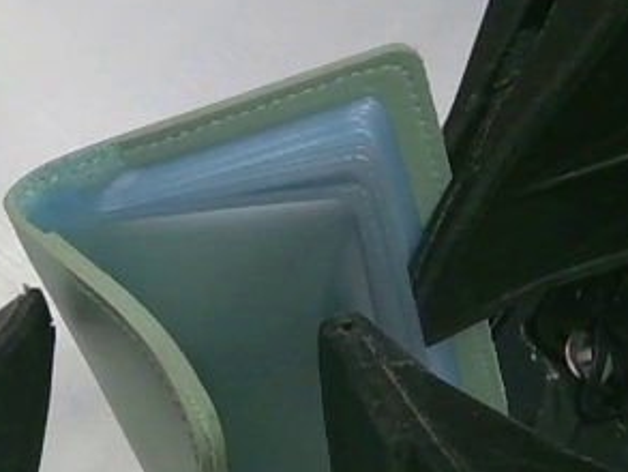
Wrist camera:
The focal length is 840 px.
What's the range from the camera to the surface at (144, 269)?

0.154 m.

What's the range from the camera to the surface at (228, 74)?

0.462 m.

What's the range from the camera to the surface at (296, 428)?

0.175 m.

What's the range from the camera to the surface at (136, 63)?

0.440 m.

